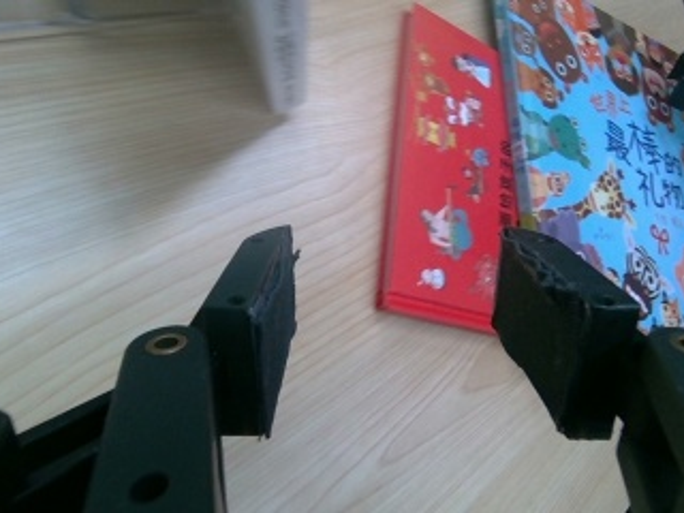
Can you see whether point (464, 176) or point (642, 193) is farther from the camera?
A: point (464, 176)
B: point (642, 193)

B: point (642, 193)

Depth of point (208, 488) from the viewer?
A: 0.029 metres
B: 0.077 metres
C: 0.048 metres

C: 0.048 metres

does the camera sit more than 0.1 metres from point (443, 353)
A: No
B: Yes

B: Yes

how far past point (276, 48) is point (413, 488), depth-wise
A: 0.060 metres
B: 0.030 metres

A: 0.060 metres

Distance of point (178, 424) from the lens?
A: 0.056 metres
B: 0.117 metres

A: 0.056 metres

